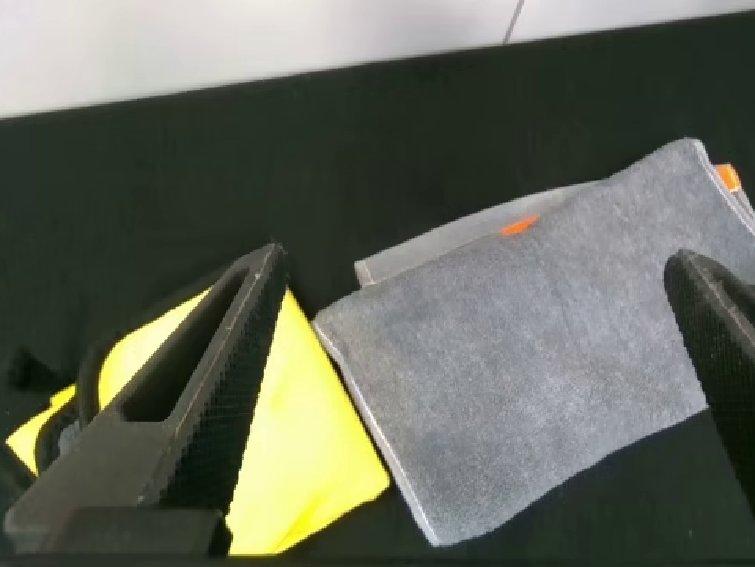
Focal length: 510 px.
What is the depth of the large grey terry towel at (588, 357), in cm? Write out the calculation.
Physical span ~ 16.1 cm
Edges: (522, 231), (633, 442)
Apparent span = sqrt((633 - 522)**2 + (442 - 231)**2) = 238 px
Depth = focal length * physical span / apparent span = 510 * 16.1 / 238 = 34.5 cm
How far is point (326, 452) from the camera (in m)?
0.271
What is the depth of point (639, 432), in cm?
34.0
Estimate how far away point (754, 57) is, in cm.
47.1
